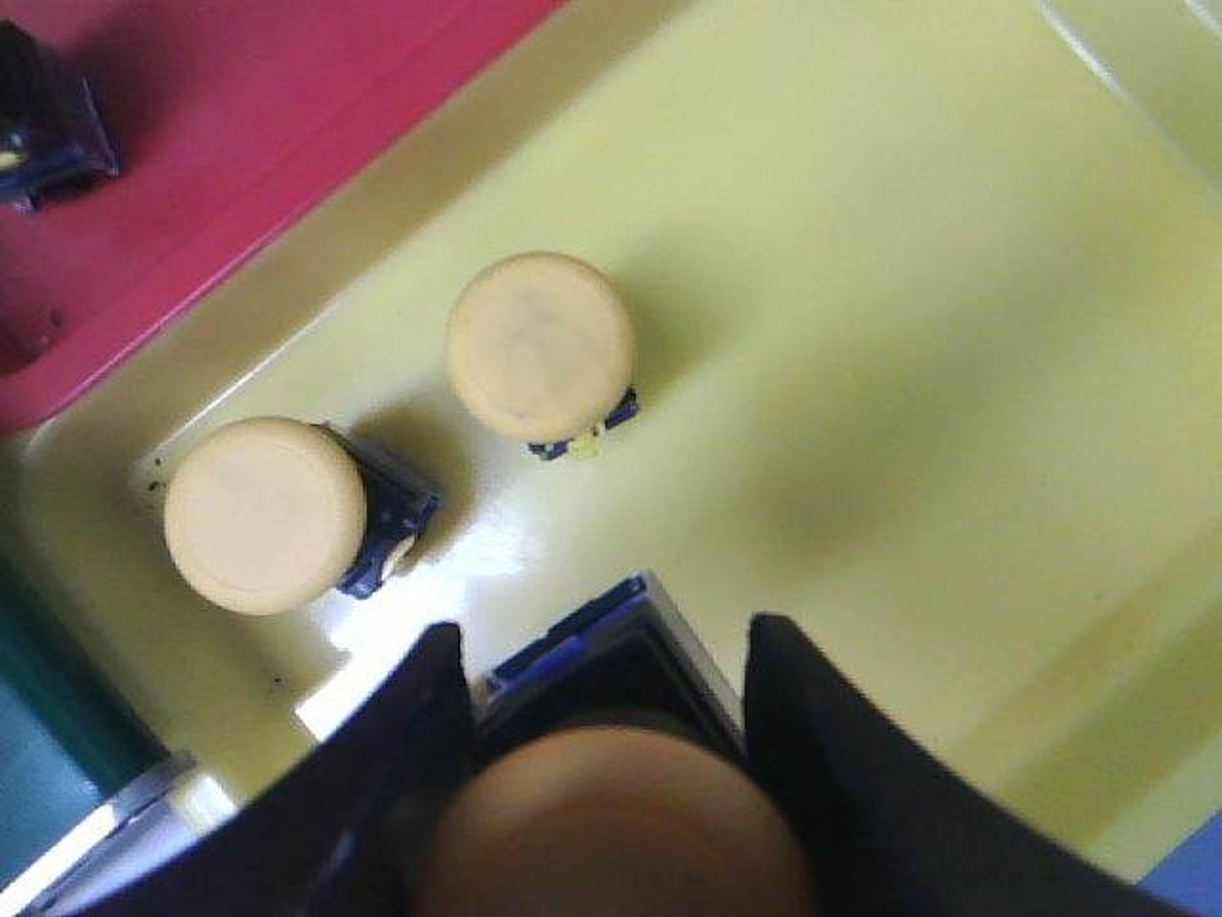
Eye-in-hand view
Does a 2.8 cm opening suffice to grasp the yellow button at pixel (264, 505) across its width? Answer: no
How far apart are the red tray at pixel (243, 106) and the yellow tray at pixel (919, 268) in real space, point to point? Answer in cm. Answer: 20.0
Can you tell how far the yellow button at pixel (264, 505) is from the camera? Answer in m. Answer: 0.186
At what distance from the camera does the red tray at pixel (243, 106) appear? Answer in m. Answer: 0.275
